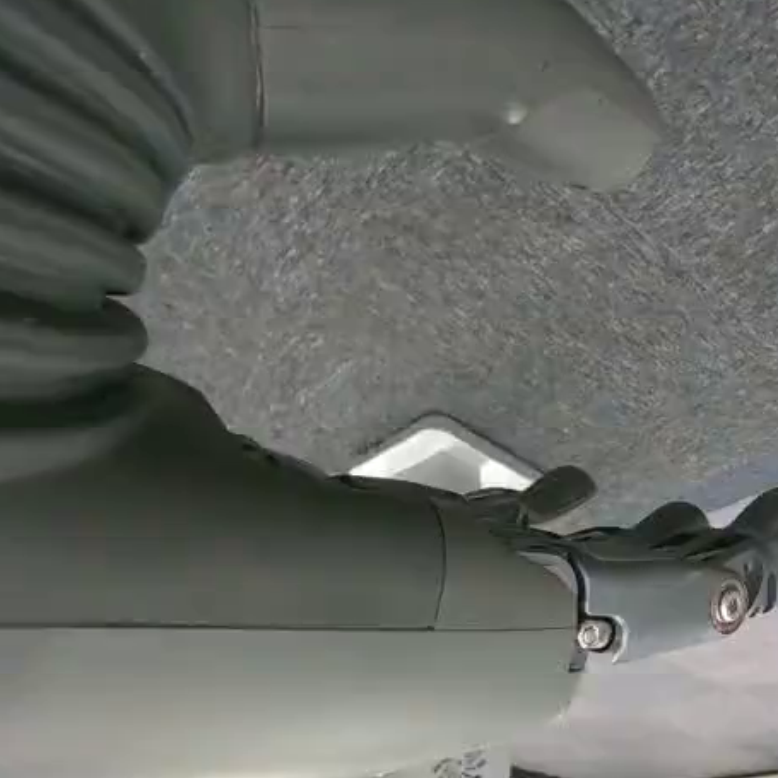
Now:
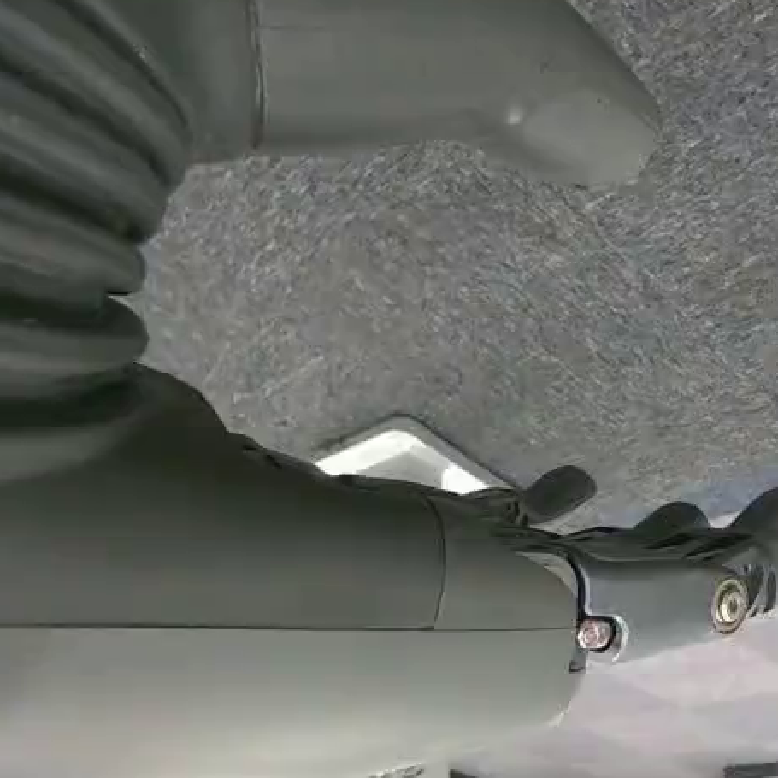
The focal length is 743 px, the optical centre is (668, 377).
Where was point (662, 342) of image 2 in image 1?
[687, 318]
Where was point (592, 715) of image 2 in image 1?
[648, 702]
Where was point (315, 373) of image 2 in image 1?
[346, 378]
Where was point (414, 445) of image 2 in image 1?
[450, 443]
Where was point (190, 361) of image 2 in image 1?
[226, 376]
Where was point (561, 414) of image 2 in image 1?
[592, 400]
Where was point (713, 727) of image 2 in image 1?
[770, 708]
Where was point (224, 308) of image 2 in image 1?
[253, 320]
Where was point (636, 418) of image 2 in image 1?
[668, 398]
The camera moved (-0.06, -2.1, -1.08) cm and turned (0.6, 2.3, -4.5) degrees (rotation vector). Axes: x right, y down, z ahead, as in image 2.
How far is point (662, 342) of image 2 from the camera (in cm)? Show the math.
In image 1: (687, 318)
Lens distortion: small
Corrected for the turn = (687, 318) rotated by (-0.6, -2.3, 4.5) degrees = (661, 326)
Shift in y = 326 - 342 = -16 px
Pixels from centre = 326 - 377 = -51 px
Depth = (focal length * move down - pixels from centre * move ahead) / shift = (743 * (-2.1) - (-51) * (-1.08)) / (-16) = (-1560.3 - 55.08) / (-16) = -1615.38 / (-16) = 101.0 cm
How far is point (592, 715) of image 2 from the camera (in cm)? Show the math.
In image 1: (648, 702)
Lens distortion: small
Corrected for the turn = (648, 702) rotated by (-0.6, -2.3, 4.5) degrees = (592, 708)
Shift in y = 708 - 715 = -7 px, too small to triangulate
Depth by eye: about 217.0 cm
